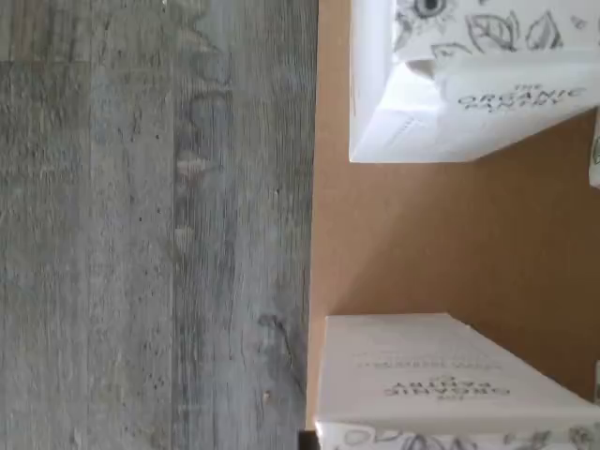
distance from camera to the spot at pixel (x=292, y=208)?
That's 14.8 inches.
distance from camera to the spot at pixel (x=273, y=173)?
That's 14.8 inches.
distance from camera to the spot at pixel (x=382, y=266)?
That's 12.0 inches.
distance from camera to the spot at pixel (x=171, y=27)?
That's 14.7 inches.
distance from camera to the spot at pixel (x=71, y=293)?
That's 14.8 inches.
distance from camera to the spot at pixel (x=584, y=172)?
That's 11.8 inches.
